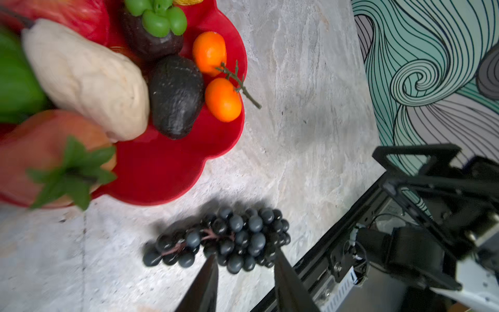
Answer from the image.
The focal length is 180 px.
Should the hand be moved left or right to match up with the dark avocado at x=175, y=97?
left

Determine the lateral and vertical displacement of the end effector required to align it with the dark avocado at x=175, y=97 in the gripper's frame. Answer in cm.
left: 6.4, up: 6.4

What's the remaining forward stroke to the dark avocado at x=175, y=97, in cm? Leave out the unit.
11.2

